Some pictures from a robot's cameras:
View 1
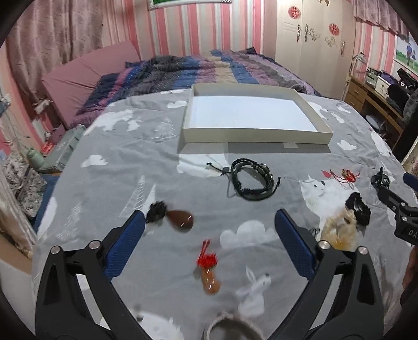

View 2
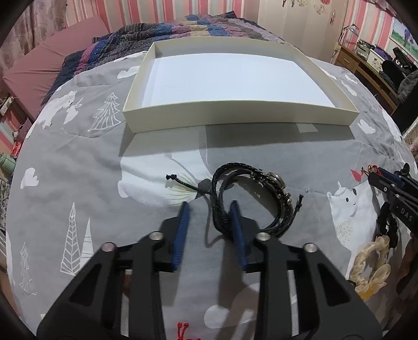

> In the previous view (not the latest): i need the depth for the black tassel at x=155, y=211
205 millimetres
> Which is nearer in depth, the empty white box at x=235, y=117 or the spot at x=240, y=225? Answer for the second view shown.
The spot at x=240, y=225
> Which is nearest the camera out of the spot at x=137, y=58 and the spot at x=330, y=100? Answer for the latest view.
The spot at x=330, y=100
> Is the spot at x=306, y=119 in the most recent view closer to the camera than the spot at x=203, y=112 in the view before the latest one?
Yes
